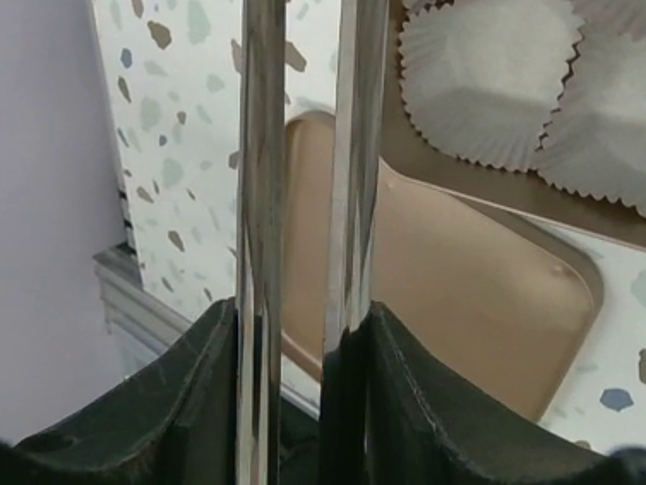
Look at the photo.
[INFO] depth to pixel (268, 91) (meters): 0.133
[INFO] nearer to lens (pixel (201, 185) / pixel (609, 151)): pixel (609, 151)
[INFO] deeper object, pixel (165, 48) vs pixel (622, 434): pixel (165, 48)
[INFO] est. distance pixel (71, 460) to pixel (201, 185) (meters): 0.425
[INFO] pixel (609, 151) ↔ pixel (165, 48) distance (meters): 0.285
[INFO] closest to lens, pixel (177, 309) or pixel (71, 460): pixel (71, 460)
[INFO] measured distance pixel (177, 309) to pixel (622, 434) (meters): 0.360
